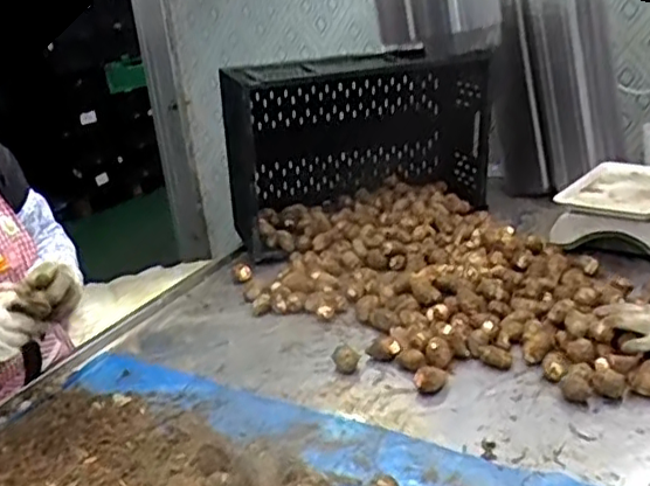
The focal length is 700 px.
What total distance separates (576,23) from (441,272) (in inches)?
24.01

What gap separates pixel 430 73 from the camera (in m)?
1.60

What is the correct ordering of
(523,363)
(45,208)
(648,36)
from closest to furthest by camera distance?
1. (523,363)
2. (45,208)
3. (648,36)

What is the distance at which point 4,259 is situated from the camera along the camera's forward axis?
1.04m

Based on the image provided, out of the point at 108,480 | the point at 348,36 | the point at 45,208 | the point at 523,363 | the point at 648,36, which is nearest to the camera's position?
the point at 108,480

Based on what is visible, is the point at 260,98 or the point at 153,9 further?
the point at 153,9

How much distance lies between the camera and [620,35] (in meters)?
1.48

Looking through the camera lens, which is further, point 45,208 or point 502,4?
point 502,4

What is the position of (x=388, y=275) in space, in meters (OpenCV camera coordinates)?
(0.124, 0.062, 1.353)

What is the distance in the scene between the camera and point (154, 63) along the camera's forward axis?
228.0cm

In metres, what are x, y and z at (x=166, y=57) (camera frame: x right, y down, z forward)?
(-0.514, -0.601, 2.263)

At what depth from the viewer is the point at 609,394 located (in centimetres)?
94.8

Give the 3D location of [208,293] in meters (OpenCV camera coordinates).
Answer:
(-0.236, 0.103, 1.414)

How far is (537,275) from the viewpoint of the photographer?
1.22 metres

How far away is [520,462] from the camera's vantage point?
0.86 m

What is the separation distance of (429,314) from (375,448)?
304mm

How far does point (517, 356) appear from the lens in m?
1.06

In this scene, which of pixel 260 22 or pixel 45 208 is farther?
pixel 260 22

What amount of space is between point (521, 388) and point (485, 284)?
254 millimetres

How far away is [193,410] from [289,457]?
8.10 inches

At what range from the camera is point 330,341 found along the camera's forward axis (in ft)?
3.89

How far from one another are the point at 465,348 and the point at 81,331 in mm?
938

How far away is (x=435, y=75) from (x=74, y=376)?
1019 mm
